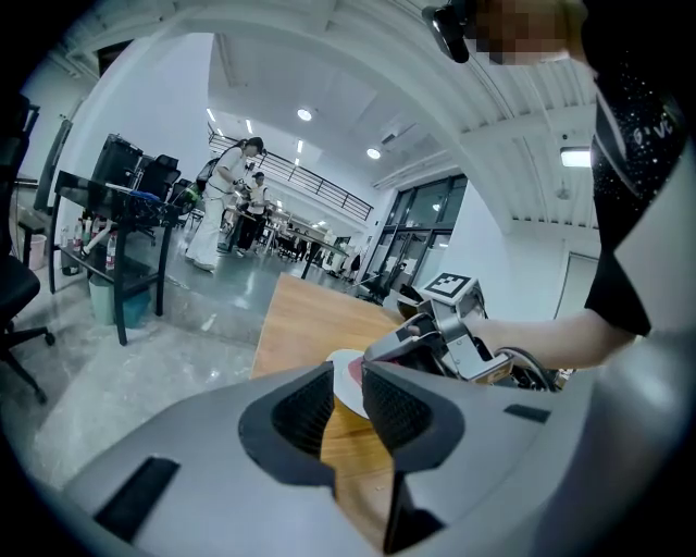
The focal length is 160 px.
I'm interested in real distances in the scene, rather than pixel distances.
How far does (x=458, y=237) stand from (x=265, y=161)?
717.1 centimetres

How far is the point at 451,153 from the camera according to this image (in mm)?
1499

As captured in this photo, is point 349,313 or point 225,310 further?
point 225,310

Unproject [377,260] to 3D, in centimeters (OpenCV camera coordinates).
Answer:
(118.6, -77.5, 620.1)

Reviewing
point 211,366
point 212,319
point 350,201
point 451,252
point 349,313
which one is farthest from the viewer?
point 350,201

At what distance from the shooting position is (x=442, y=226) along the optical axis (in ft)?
13.459

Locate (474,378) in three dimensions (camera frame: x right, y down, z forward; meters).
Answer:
(0.135, 0.103, 0.132)

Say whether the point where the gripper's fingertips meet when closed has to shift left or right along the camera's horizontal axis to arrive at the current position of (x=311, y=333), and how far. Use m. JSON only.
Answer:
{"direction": "left", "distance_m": 0.082}

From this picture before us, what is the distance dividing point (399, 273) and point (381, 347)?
16.752 ft

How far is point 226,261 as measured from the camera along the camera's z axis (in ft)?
7.340

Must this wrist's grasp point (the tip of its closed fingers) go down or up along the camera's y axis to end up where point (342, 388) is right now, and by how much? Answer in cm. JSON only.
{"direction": "down", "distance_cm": 8.5}

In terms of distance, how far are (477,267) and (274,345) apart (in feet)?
12.202

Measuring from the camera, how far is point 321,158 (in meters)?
5.814

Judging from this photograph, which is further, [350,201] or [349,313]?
[350,201]

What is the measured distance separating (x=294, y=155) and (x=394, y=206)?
464.4 cm

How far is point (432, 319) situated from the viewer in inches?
8.38

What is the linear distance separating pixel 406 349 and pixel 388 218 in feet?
22.576

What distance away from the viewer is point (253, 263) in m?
2.879

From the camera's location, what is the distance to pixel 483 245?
2.731 m

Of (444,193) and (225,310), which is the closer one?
(225,310)

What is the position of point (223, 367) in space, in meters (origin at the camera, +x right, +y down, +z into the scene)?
(-0.857, 0.602, 0.904)

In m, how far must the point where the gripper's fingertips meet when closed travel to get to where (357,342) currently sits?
0.284

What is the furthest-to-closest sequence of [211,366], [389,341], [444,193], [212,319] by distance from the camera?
[444,193] > [212,319] > [211,366] > [389,341]

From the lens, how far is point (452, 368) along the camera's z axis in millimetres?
155

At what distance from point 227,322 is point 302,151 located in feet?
23.549

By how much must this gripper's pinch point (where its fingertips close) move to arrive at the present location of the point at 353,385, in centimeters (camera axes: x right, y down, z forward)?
(0.2, 9.1, 9.3)

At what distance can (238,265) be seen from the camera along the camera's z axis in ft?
7.600
